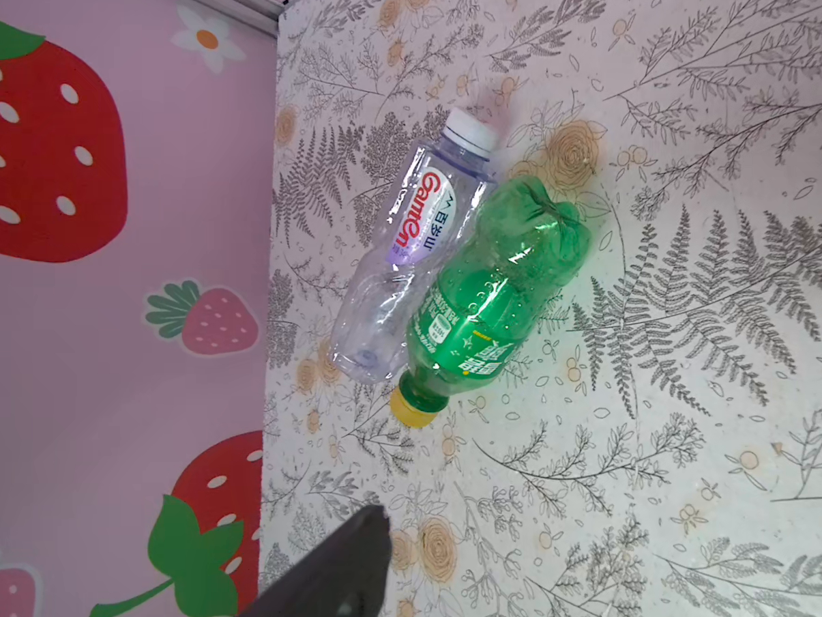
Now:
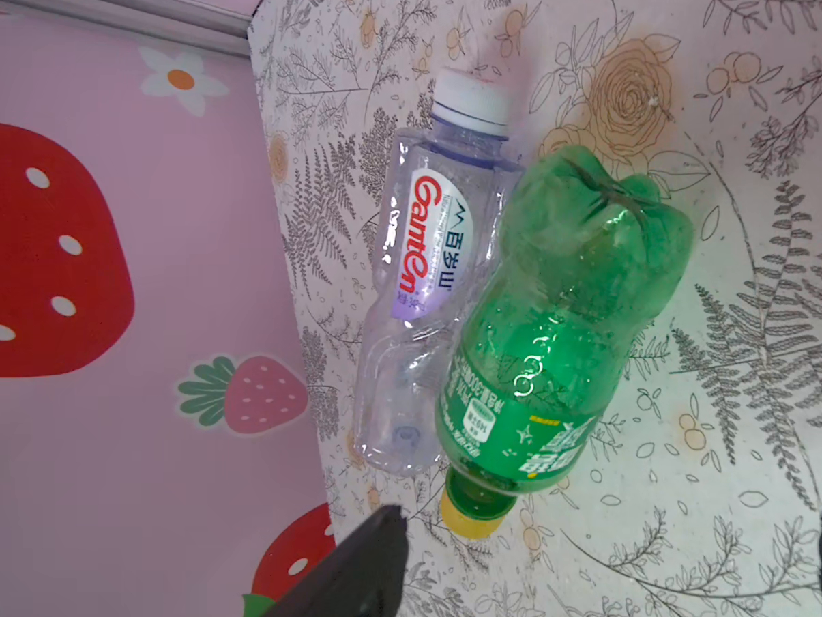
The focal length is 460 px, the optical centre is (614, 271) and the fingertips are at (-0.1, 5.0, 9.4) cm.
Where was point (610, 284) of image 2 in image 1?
[536, 260]
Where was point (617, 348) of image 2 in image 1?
[534, 300]
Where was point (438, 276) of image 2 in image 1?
[424, 239]
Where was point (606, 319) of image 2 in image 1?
[530, 281]
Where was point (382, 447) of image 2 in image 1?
[353, 356]
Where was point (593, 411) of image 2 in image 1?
[513, 339]
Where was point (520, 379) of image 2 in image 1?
[471, 306]
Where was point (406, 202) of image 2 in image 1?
[414, 186]
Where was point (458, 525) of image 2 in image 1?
[403, 415]
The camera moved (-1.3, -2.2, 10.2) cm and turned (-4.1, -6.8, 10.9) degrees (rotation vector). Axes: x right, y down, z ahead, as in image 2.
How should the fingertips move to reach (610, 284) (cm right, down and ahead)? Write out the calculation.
In image 1: (536, 260)
Lens distortion: small
Without the rotation = (536, 260) rotated by (4.1, 6.8, -10.9) degrees = (587, 237)
Shift in y = 237 - 284 = -47 px
Pixels from centre = 237 - 271 = -34 px
Depth = (focal length * move down - pixels from centre * move ahead) / shift = (460 * (-2.2) - (-34) * 10.2) / (-47) = (-1012 - (-346.8)) / (-47) = -665.2 / (-47) = 14.2 cm
Right of the camera = (x - centre x) * depth / focal length = (610 - 614) * 14.2 / 460 = -0.1 cm
Down from the camera = (y - centre y) * depth / focal length = (284 - 271) * 14.2 / 460 = 0.4 cm
Offset = (right, down, depth) - fingertips = (-0.1, 0.4, 14.2) - (-0.1, 5.0, 9.4) = (0.0, -4.6, 4.8) cm
Is that point where the fingertips would close? no
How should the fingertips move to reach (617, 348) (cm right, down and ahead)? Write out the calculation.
In image 1: (534, 300)
Lens distortion: small
Without the rotation = (534, 300) rotated by (4.1, 6.8, -10.9) degrees = (593, 276)
Shift in y = 276 - 348 = -72 px
Pixels from centre = 276 - 271 = 5 px
Depth = (focal length * move down - pixels from centre * move ahead) / shift = (460 * (-2.2) - 5 * 10.2) / (-72) = (-1012 - 51) / (-72) = -1063 / (-72) = 14.8 cm
Right of the camera ~ 0.1 cm
Down from the camera ~ 2.3 cm
Offset = (right, down, depth) - fingertips = (0.1, 2.3, 14.8) - (-0.1, 5.0, 9.4) = (0.2, -2.7, 5.4) cm
Is that point where the fingertips would close? no
